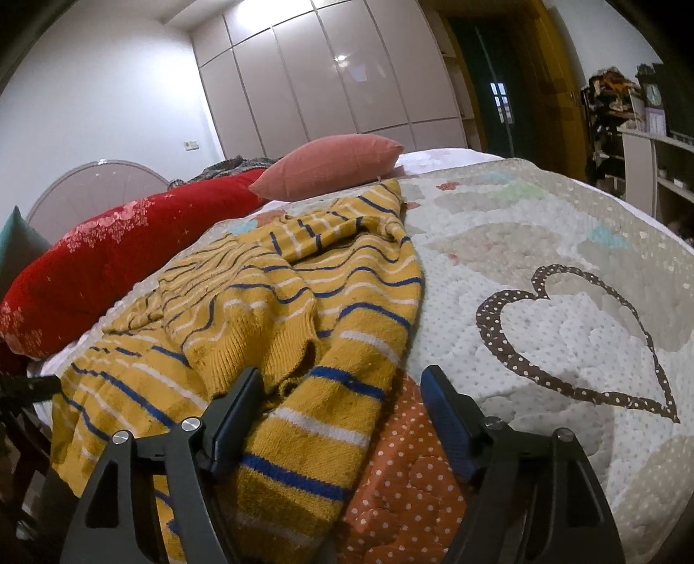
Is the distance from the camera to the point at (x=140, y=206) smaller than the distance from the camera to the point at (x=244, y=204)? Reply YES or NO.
YES

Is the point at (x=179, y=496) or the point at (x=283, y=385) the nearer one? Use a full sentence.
Comparing the point at (x=179, y=496) and the point at (x=283, y=385), the smaller distance from the camera belongs to the point at (x=179, y=496).

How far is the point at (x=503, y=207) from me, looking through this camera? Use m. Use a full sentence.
From the look of it, the point at (x=503, y=207) is 0.251 m from the camera.

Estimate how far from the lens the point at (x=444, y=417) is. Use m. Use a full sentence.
The point at (x=444, y=417) sits 0.080 m from the camera.

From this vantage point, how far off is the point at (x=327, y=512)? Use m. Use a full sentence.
From where the picture was taken, the point at (x=327, y=512) is about 0.065 m away.

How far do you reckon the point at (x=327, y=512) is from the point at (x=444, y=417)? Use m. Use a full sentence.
The point at (x=444, y=417) lies at a distance from the point at (x=327, y=512) of about 0.051 m.

